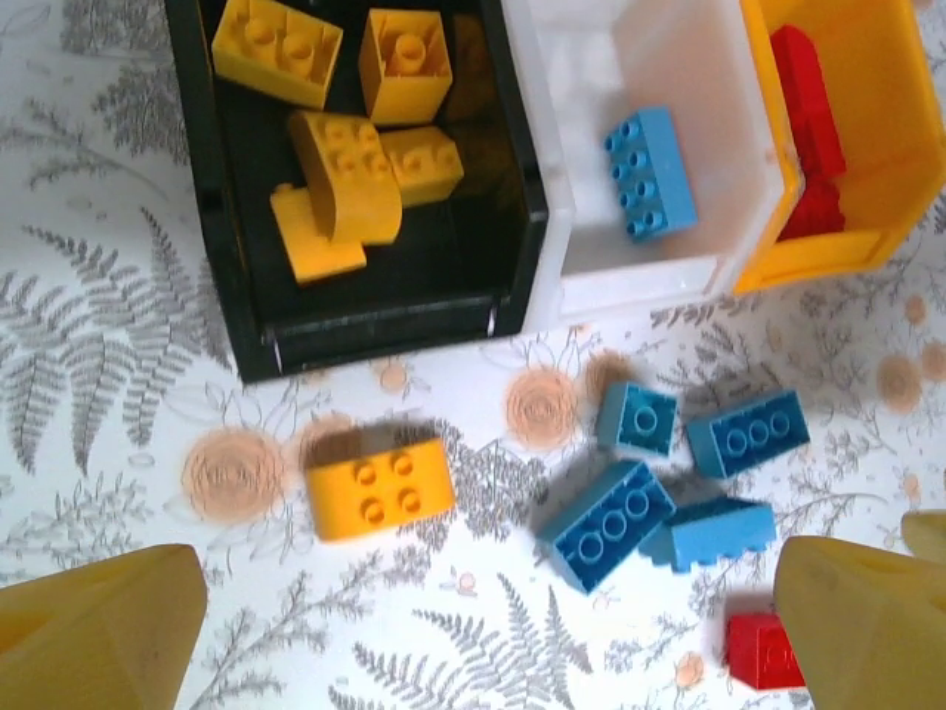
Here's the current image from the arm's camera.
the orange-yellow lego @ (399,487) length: 60mm.
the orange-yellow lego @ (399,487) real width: 31mm.
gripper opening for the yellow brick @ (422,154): 32mm.
